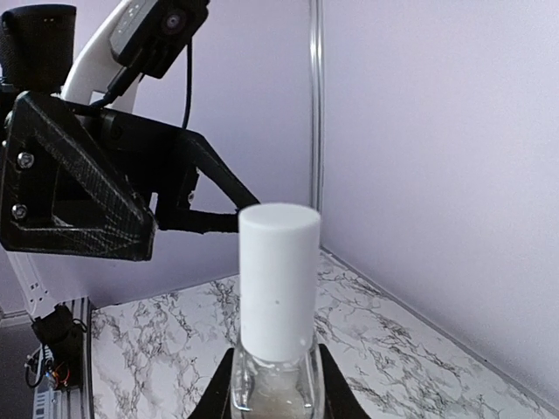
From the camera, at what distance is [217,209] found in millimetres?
816

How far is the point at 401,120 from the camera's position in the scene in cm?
62.0

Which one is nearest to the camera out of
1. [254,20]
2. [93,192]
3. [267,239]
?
[267,239]

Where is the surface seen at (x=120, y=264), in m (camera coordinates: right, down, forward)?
(-0.409, 0.154, 0.734)

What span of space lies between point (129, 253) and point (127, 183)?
2.2cm

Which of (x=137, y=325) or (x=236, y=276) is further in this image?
(x=236, y=276)

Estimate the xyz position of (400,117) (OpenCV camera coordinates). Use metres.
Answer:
(0.291, -0.202, 0.619)

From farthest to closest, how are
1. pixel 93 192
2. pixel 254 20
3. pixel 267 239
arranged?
pixel 254 20 → pixel 93 192 → pixel 267 239

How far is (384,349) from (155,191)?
553 millimetres

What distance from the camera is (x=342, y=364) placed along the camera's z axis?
51.7 cm

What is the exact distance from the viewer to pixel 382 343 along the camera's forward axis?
1.831 feet

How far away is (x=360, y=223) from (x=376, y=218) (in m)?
0.064

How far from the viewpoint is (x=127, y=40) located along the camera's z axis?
0.399 feet

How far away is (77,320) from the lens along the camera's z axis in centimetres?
58.1

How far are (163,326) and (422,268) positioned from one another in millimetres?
611

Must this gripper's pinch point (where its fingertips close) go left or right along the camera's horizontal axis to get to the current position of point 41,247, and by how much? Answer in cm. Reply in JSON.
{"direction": "left", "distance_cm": 8.7}

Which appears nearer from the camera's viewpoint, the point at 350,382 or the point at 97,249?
the point at 97,249

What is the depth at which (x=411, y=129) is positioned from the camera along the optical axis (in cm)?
59.8

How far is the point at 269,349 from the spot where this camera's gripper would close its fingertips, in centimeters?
3.7

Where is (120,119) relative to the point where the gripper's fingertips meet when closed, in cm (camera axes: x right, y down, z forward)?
(-8.1, -9.8, 4.7)

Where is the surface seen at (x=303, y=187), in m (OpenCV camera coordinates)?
(0.099, -0.061, 0.934)

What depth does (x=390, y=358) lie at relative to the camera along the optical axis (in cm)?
51.6

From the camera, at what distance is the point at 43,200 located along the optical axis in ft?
0.318

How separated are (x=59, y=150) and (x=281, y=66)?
2.616 feet

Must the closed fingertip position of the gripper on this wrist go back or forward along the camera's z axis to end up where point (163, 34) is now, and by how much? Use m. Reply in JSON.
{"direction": "forward", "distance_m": 0.039}

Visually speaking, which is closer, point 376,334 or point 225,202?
point 376,334

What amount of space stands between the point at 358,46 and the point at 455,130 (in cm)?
34.3
